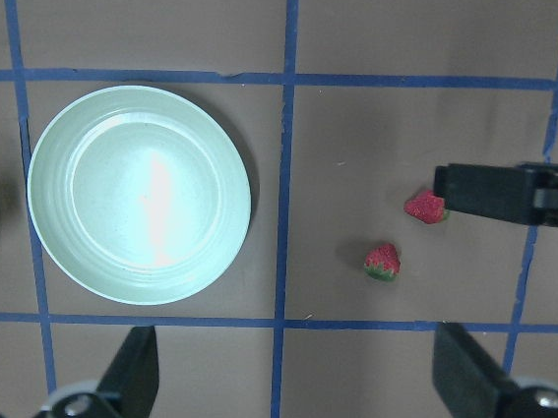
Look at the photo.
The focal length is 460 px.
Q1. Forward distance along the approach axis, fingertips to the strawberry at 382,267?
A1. 262 millimetres ahead.

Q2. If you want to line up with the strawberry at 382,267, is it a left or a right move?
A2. Right, that's it.

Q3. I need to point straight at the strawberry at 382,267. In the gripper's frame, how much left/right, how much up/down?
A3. Move the gripper 94 millimetres right and 57 millimetres down.

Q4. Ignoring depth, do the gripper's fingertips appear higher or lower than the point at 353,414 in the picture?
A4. The gripper's fingertips are higher in the picture.

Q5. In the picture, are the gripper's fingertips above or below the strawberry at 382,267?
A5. In the picture, the gripper's fingertips are below the strawberry at 382,267.

